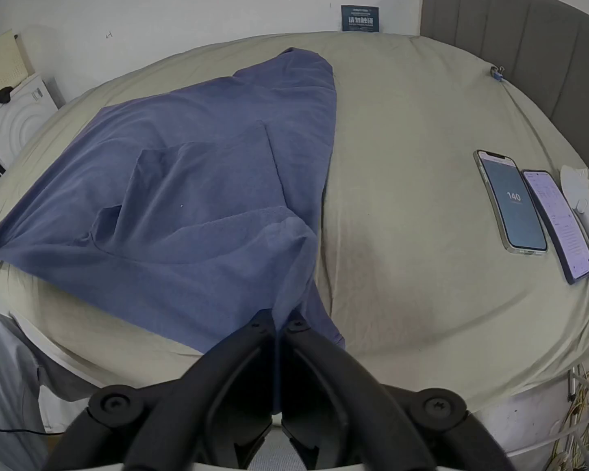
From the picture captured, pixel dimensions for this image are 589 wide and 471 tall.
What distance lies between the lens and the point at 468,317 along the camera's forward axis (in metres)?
0.142

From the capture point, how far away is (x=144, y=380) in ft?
0.463

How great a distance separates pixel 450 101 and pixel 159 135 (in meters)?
0.486

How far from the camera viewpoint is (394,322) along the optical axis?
0.150m

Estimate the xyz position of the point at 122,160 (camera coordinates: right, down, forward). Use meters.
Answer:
(-0.264, -0.110, 0.275)

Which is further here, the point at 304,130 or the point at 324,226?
the point at 304,130

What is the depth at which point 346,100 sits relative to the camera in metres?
0.304

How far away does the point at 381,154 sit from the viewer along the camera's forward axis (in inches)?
9.34

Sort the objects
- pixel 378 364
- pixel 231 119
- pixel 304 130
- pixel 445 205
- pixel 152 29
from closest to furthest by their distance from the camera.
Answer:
pixel 378 364, pixel 445 205, pixel 304 130, pixel 231 119, pixel 152 29

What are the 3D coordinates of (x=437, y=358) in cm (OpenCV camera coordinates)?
(10.3, 9.0, 13.1)

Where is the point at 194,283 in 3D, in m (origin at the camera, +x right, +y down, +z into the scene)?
(-0.080, 0.040, 0.173)

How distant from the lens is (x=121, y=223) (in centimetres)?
19.9

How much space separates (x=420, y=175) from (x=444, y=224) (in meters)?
0.062

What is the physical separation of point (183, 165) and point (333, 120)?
0.196 m

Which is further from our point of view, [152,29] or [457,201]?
[152,29]

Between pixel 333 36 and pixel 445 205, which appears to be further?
pixel 333 36

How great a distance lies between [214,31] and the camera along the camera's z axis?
2.438ft

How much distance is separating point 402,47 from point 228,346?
773 millimetres

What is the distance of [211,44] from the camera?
2.425 ft

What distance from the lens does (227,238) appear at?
0.611 ft

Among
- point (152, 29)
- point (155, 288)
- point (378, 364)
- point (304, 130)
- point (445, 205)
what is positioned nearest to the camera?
point (378, 364)

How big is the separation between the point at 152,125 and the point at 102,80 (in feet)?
4.189

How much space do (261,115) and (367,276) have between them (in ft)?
0.821
